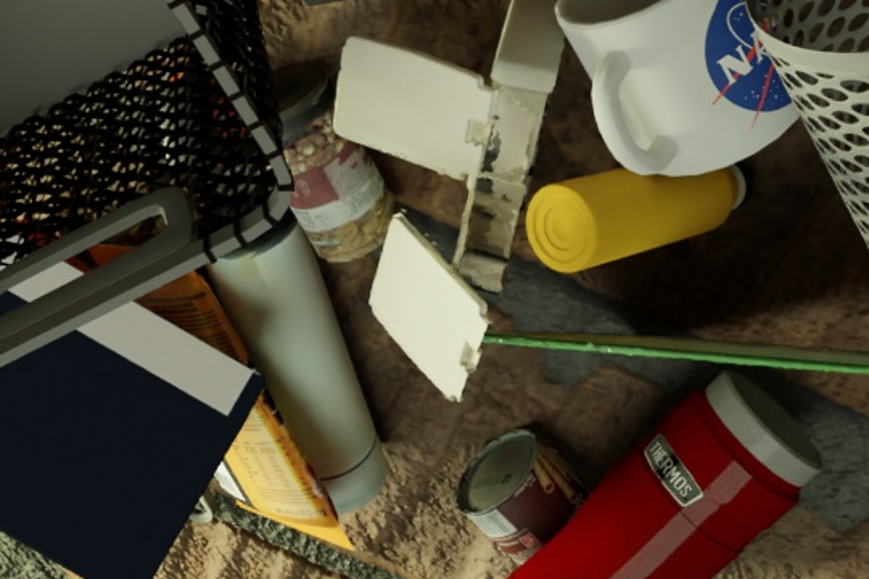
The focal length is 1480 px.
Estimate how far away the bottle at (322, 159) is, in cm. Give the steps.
Edges: (275, 72), (368, 255)
Actual span parallel to the image plane ~ 11.8 cm
Span in the image = sqrt((368 - 275)**2 + (255 - 72)**2) = 205 px
Distance = focal length * actual span / span in the image = 1480 * 11.8 / 205 = 85.2 cm
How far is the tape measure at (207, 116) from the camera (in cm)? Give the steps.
Edges: (197, 71), (232, 175)
Actual span parallel to the image plane ~ 6.4 cm
Span in the image = sqrt((232 - 197)**2 + (175 - 71)**2) = 110 px
Distance = focal length * actual span / span in the image = 1480 * 6.4 / 110 = 86.1 cm
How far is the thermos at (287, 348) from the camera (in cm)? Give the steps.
Edges: (251, 243), (377, 496)
Actual span parallel to the image plane ~ 18.1 cm
Span in the image = sqrt((377 - 251)**2 + (496 - 243)**2) = 283 px
Distance = focal length * actual span / span in the image = 1480 * 18.1 / 283 = 94.7 cm
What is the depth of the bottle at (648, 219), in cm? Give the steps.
Edges: (525, 236), (747, 180)
Actual span parallel to the image plane ~ 11.5 cm
Span in the image = sqrt((747 - 525)**2 + (236 - 180)**2) = 229 px
Distance = focal length * actual span / span in the image = 1480 * 11.5 / 229 = 74.3 cm
